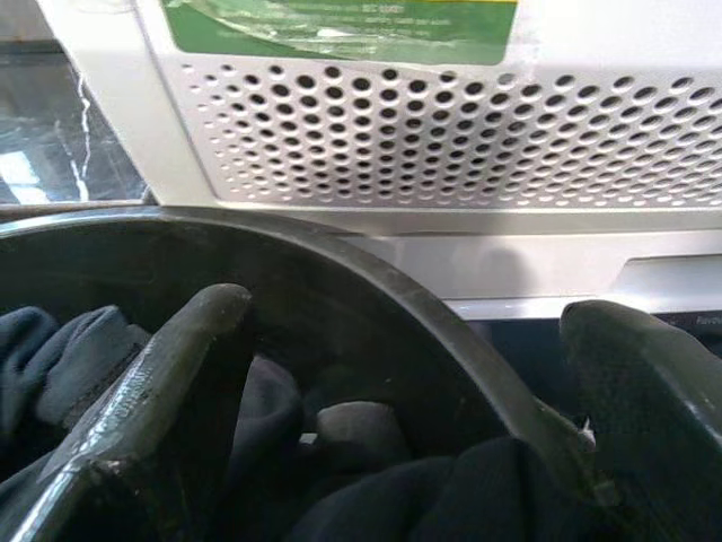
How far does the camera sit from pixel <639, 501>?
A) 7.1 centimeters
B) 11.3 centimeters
A)
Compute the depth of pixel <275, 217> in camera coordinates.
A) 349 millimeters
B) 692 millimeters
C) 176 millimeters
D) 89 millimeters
C)
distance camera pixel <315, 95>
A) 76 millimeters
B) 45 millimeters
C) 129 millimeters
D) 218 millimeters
C)
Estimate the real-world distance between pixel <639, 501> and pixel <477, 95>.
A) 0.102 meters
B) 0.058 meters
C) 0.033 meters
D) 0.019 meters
A)
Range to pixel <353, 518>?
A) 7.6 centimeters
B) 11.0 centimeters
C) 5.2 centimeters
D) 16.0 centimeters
A)
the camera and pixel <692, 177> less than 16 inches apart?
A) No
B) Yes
B)
